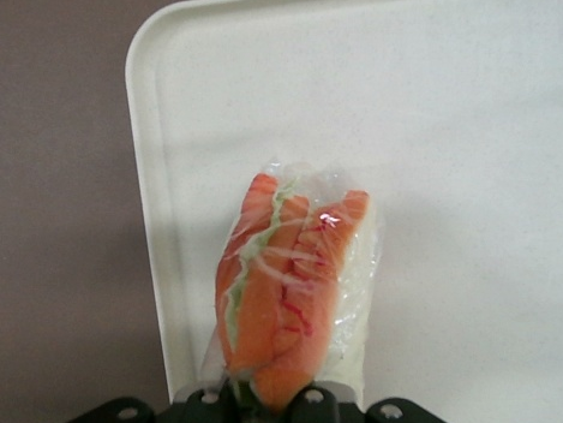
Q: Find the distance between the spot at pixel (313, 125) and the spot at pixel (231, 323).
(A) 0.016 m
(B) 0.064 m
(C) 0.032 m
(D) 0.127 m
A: D
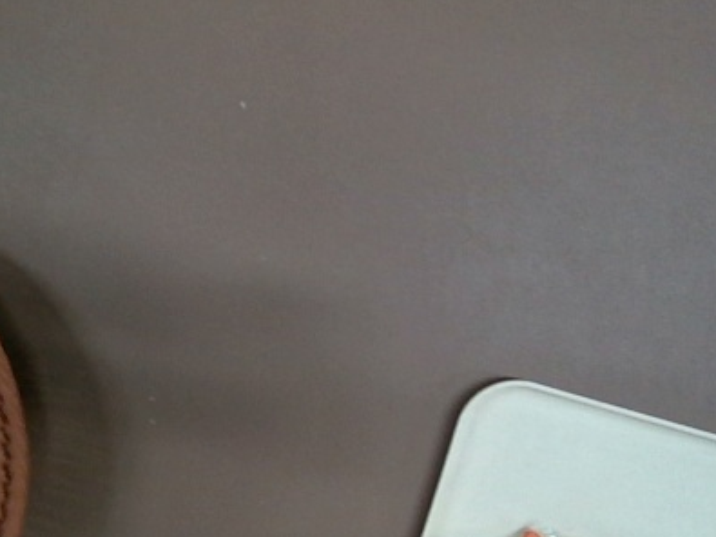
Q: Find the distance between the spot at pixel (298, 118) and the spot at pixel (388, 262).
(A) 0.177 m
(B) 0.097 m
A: B
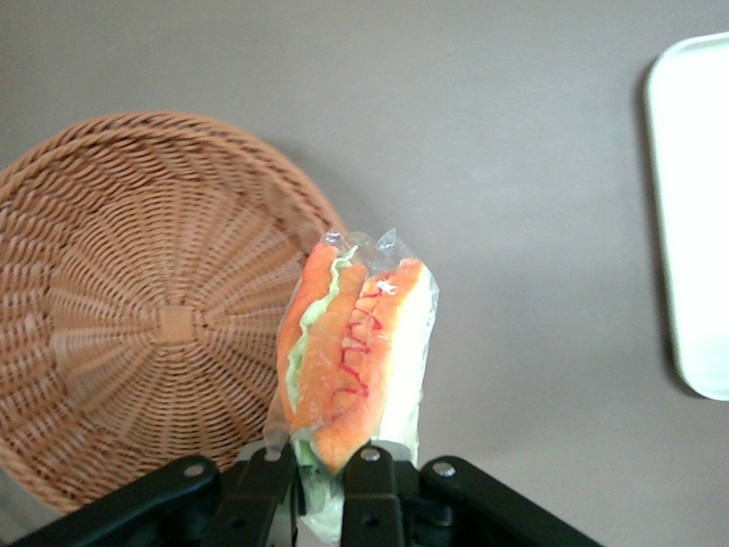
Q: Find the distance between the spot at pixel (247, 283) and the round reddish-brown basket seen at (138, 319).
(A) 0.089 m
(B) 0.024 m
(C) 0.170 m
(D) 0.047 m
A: A
